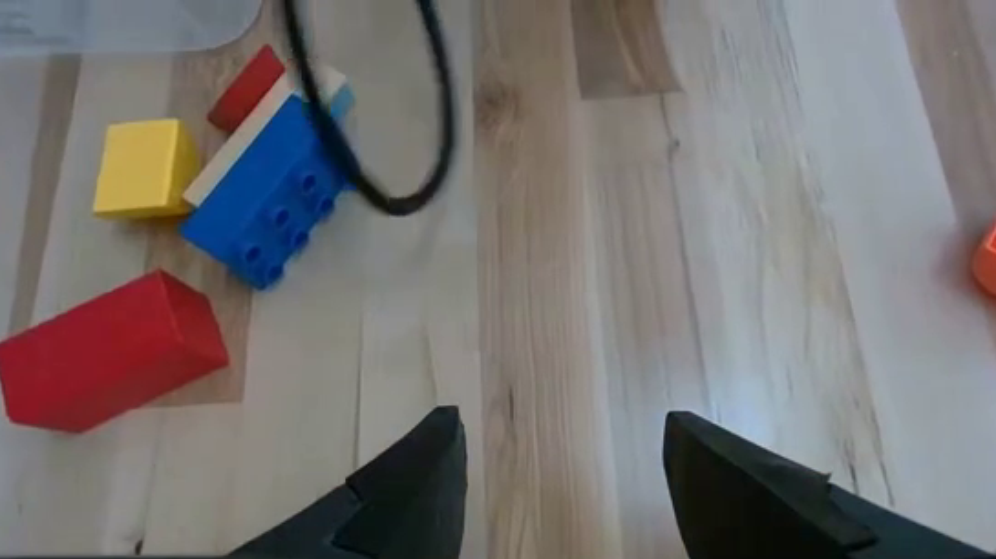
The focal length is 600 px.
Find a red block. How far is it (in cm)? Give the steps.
Pixel: (130, 346)
Opposite edges: (83, 303), (131, 408)
Size in the image = √((131 - 83)² + (408 - 303)²) = 115 px
True size ≈ 4.0 cm
Depth = focal length · true size / size in the image = 600 · 4.0 / 115 = 20.9 cm
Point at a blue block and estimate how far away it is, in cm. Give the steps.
Pixel: (260, 212)
Opposite edges: (223, 261), (320, 144)
Size in the image = √((320 - 223)² + (261 - 144)²) = 152 px
True size ≈ 5.3 cm
Depth = focal length · true size / size in the image = 600 · 5.3 / 152 = 20.9 cm
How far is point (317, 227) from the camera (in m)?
0.23
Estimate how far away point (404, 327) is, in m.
0.22
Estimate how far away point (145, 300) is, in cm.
19.7
